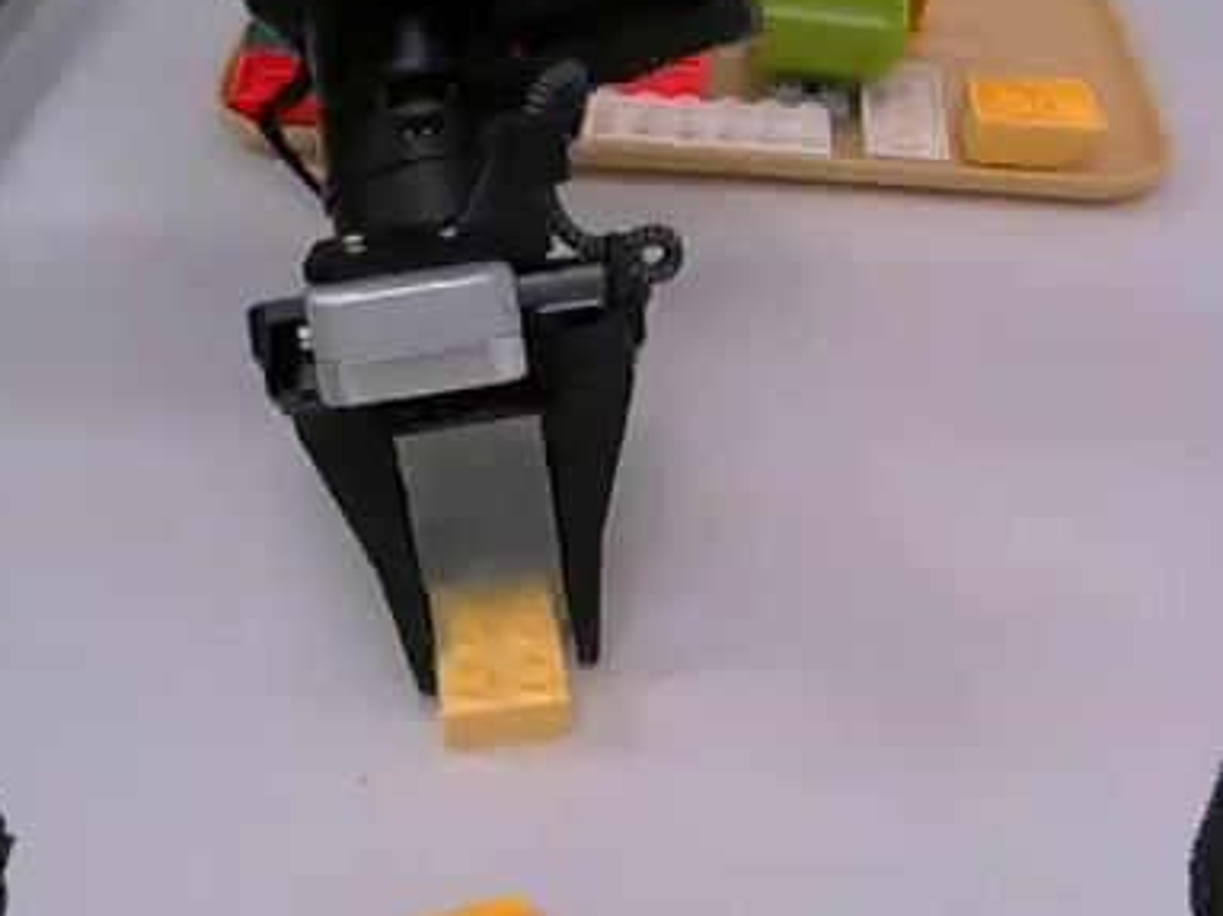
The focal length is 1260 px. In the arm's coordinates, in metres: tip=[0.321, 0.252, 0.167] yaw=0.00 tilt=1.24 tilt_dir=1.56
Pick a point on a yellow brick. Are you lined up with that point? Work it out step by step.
Yellow brick: pixel (1033, 122)
Where the gripper would land if lowered vertically: below the image
Gap right in the image ≈ 0.167 m
Gap up in the image ≈ 0.362 m
Image right, in the arm's axes = (cos(yaw), sin(yaw)) = (cos(0.00), sin(0.00)) = (1.000, 0.000)
Image up, in the arm's axes = (-sin(yaw), cos(yaw)) = (0.000, 1.000)
Move = gap right * image right + gap up * image up = 0.167 * (1.000, 0.000) + 0.362 * (0.000, 1.000) = (0.167, 0.362) m
New position = tip + move = (0.321, 0.252) + (0.167, 0.362) = (0.488, 0.614) m
Length of the move = sqrt(0.167^2 + 0.362^2) = 0.399 m
Lined up (within 0.02 m)? 0.399 >= 0.02, so no
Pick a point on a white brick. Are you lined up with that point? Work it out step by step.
White brick: pixel (710, 129)
Where the gripper would land if lowered vertically: below the image
Gap right in the image ≈ 0.046 m
Gap up in the image ≈ 0.370 m
Image right, in the arm's axes = (cos(yaw), sin(yaw)) = (cos(0.00), sin(0.00)) = (1.000, 0.000)
Image up, in the arm's axes = (-sin(yaw), cos(yaw)) = (0.000, 1.000)
Move = gap right * image right + gap up * image up = 0.046 * (1.000, 0.000) + 0.370 * (0.000, 1.000) = (0.046, 0.370) m
New position = tip + move = (0.321, 0.252) + (0.046, 0.370) = (0.367, 0.622) m
Length of the move = sqrt(0.046^2 + 0.370^2) = 0.373 m
Lined up (within 0.02 m)? 0.373 >= 0.02, so no
